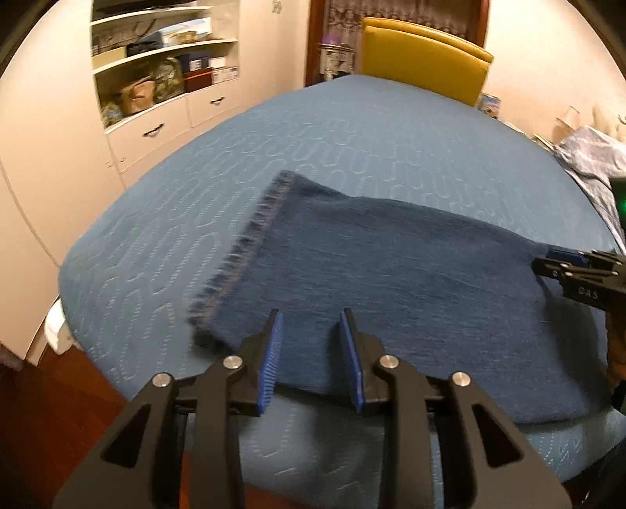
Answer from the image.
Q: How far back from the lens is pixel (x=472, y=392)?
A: Depth: 6.3 cm.
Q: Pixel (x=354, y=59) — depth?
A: That's 207.2 cm.
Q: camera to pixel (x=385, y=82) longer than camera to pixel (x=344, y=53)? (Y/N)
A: N
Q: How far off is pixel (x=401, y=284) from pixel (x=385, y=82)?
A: Close to 136.7 cm.
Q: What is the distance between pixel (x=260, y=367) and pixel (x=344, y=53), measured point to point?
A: Just about 303.1 cm.
